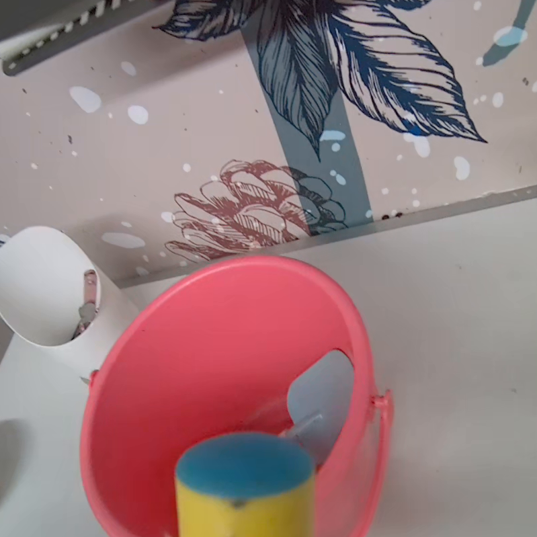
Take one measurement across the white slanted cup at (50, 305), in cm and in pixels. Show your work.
Real size ≈ 11.7 cm
Opposite edges: (25, 340), (87, 255)
Apparent size = sqrt((87 - 25)^2 + (340 - 255)^2) = 105 px
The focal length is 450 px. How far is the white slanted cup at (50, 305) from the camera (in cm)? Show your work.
Depth = focal length * real size / apparent size = 450 * 11.7 / 105 = 50.1 cm
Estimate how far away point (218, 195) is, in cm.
61.9
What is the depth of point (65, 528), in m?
0.500
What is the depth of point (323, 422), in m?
0.374
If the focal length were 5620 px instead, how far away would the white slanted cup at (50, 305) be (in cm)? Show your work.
Depth = focal length * real size / apparent size = 5620 * 11.7 / 105 = 626.2 cm
